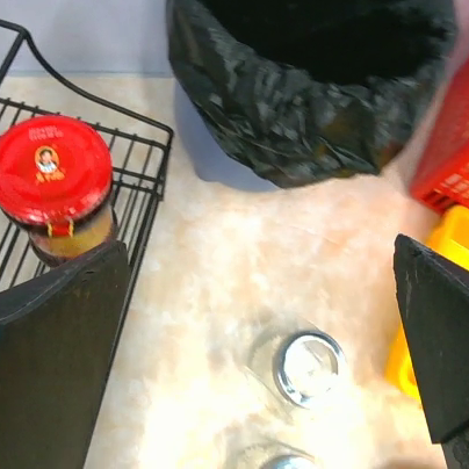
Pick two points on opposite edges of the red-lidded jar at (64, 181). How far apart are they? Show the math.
Physical size: about 6.2 cm
Opposite edges: (3, 210), (110, 160)
Size in pixels = sqrt((110 - 3)^2 + (210 - 160)^2) = 118 px
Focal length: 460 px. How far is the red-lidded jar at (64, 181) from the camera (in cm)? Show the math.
Depth = focal length * physical size / size in pixels = 460 * 6.2 / 118 = 24.2 cm
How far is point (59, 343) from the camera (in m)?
0.10
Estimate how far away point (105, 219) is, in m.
0.29
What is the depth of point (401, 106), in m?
0.34
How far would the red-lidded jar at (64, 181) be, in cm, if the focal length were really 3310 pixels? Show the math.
Depth = focal length * physical size / size in pixels = 3310 * 6.2 / 118 = 173.9 cm
